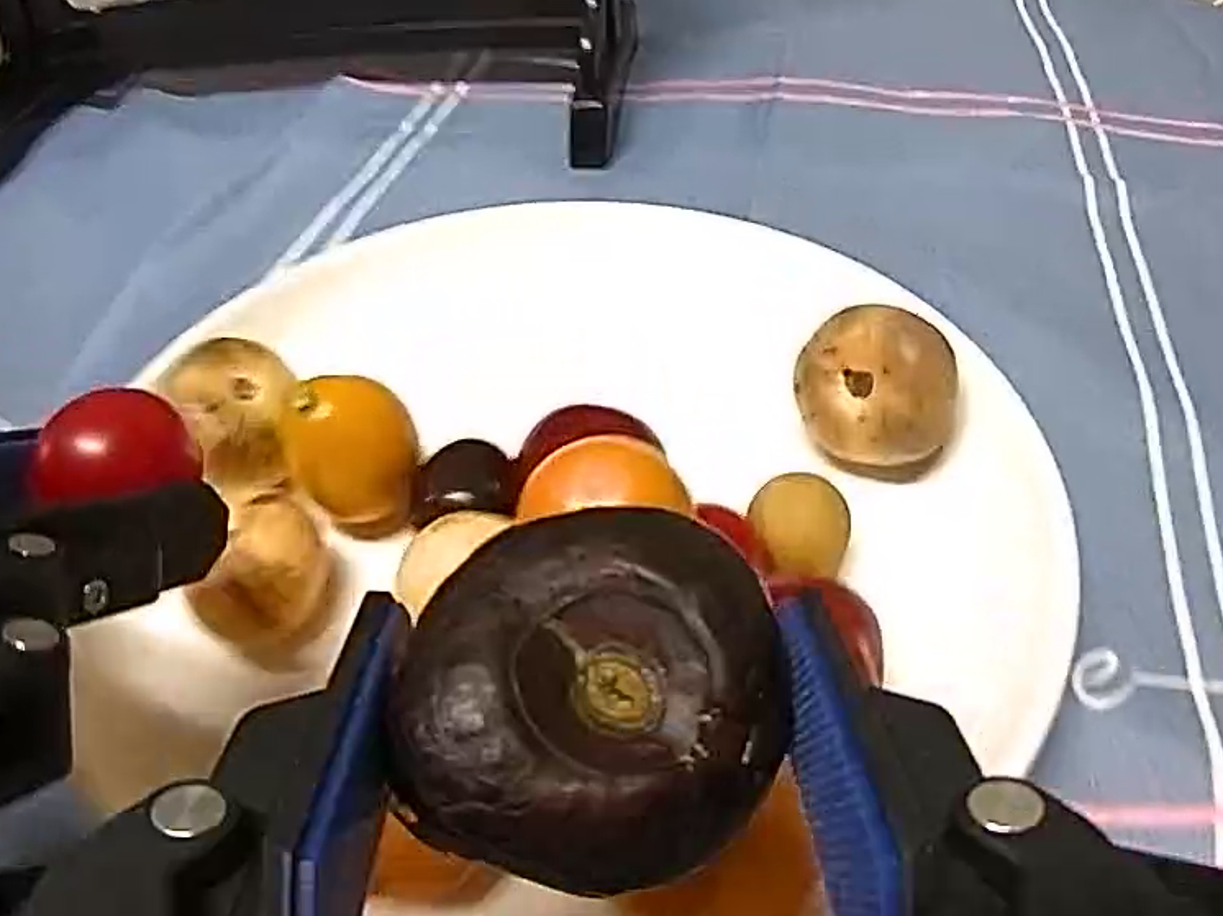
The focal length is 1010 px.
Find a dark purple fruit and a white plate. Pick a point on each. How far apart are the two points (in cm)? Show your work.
Dark purple fruit: at (592, 685), depth ≈ 10.2 cm
White plate: at (492, 317), depth ≈ 32.3 cm
Gap across the image ≈ 5.9 cm
Depth gap = 32.3 - 10.2 = 22.1 cm
Straight-line distance = √(gap across the image² + depth gap²) = √(5.9² + 22.1²) = 22.9 cm
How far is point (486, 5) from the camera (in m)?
0.47
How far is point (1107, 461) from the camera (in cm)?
26.0
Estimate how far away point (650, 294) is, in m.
0.32
